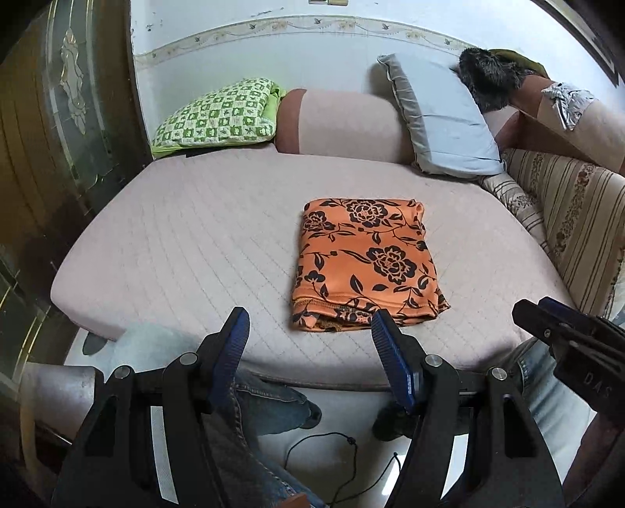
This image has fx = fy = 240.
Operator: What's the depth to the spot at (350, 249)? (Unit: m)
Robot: ~0.349 m
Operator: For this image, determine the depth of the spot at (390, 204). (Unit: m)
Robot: ~0.431 m
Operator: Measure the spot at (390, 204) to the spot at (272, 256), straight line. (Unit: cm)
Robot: ~23.9 cm
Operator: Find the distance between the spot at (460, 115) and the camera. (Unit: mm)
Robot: ~620 mm
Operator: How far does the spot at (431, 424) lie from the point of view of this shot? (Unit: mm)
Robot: ~47 mm
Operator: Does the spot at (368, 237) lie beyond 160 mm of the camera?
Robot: yes
